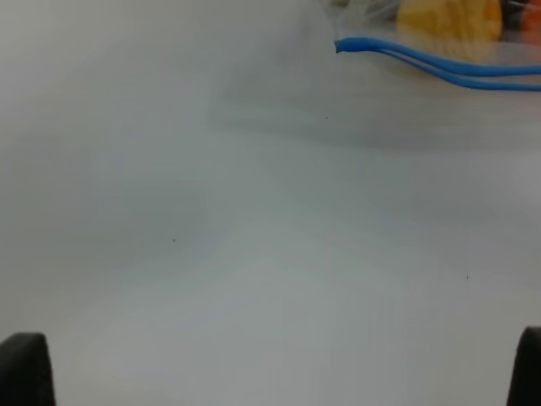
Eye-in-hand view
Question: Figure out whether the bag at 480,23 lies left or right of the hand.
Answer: Right

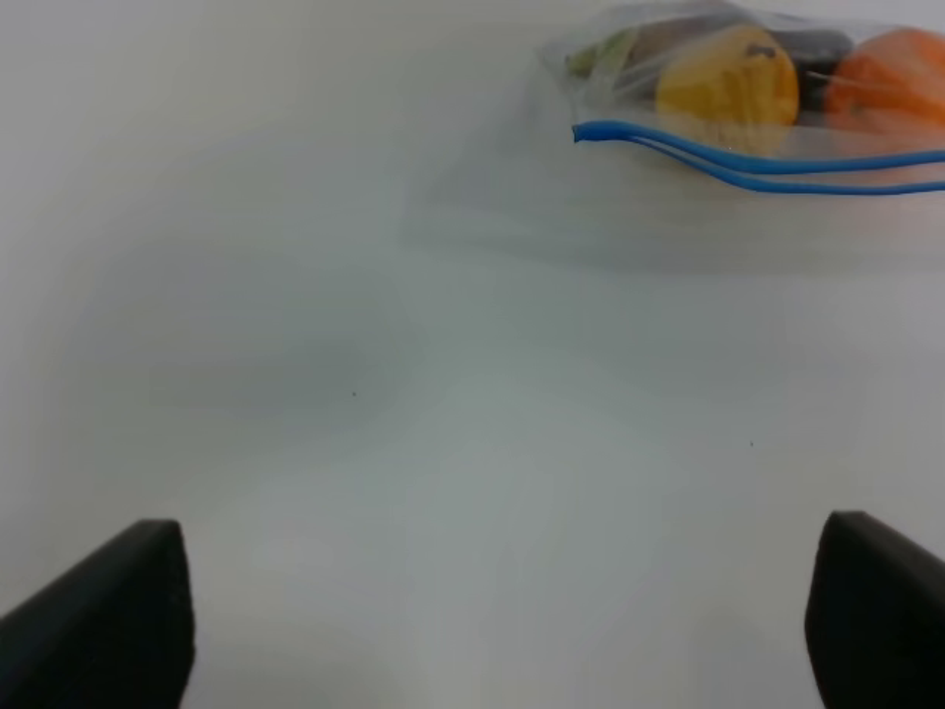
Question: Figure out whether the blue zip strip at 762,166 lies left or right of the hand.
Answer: Right

